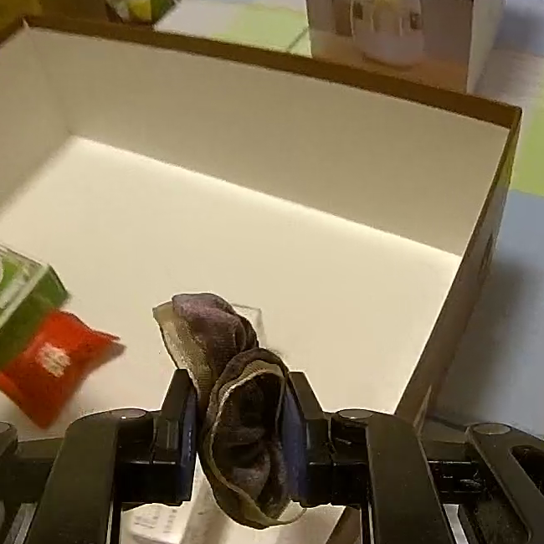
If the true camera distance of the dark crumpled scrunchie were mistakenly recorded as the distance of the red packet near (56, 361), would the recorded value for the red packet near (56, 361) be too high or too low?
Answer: too low
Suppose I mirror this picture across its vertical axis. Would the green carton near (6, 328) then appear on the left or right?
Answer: right
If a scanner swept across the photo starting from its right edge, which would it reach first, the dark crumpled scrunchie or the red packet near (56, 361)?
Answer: the dark crumpled scrunchie
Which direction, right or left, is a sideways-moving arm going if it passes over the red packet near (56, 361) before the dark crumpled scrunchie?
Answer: right
